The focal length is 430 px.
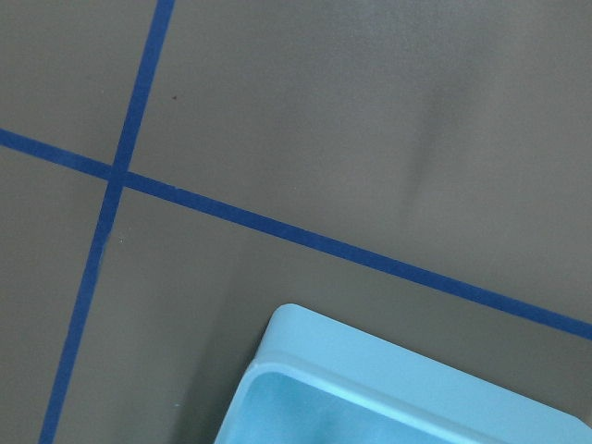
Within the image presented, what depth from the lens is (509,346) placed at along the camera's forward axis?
0.960ft

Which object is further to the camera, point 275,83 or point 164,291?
point 164,291

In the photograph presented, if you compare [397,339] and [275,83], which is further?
[397,339]

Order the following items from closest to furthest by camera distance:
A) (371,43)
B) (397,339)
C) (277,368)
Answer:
(277,368), (371,43), (397,339)

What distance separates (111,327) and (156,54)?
7.51 inches

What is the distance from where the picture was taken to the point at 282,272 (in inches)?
11.52

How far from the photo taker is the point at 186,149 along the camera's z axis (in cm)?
28.3

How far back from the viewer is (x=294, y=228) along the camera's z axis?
287mm

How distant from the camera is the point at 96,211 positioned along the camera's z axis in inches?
11.49

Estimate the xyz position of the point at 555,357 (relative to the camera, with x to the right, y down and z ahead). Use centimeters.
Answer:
(17.8, 9.4, 29.2)

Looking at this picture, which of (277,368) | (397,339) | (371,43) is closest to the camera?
(277,368)

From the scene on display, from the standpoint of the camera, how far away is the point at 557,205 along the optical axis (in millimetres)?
278

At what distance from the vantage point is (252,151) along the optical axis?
28.1cm

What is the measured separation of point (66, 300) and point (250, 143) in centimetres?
17.2

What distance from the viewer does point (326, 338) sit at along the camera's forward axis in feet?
0.846

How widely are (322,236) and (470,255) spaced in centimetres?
10.0

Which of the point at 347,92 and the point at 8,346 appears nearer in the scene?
the point at 347,92

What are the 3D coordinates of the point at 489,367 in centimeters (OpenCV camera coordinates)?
(13.4, 10.2, 29.6)

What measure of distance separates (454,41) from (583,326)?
0.685 feet

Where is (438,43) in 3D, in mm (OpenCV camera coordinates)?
(89, -111, 267)

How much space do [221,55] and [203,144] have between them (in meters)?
0.058

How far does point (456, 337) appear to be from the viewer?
29.3 centimetres

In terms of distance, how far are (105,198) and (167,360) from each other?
0.401ft
